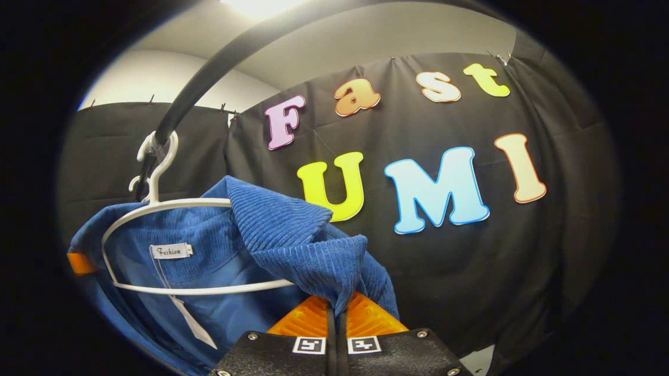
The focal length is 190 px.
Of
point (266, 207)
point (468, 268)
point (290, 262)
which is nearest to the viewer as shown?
point (290, 262)

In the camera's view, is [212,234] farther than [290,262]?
Yes

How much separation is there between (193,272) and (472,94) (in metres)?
1.021

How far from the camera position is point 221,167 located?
103.2 cm

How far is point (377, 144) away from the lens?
2.448ft

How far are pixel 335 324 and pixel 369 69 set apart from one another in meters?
1.056

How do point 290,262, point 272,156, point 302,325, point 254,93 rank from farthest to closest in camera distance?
point 254,93, point 272,156, point 290,262, point 302,325

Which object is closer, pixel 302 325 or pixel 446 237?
pixel 302 325

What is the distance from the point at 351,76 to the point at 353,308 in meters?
1.044

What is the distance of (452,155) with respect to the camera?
1.933 ft

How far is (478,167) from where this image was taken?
1.772ft

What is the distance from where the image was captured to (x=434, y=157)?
0.629 meters

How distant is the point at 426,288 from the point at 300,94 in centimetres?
123.9

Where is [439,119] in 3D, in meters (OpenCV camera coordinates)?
(0.418, -0.322, 0.629)

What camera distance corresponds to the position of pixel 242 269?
140 millimetres

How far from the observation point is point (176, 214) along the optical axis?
0.449 ft

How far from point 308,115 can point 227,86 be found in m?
1.876

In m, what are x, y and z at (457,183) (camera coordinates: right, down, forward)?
(0.442, -0.029, 0.574)

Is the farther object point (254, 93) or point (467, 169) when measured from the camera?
point (254, 93)

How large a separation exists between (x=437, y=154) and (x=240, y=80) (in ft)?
8.648

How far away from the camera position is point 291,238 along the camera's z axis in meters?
0.111

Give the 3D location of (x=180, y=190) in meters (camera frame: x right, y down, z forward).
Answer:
(-0.854, -0.005, 0.783)

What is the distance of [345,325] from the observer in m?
0.074
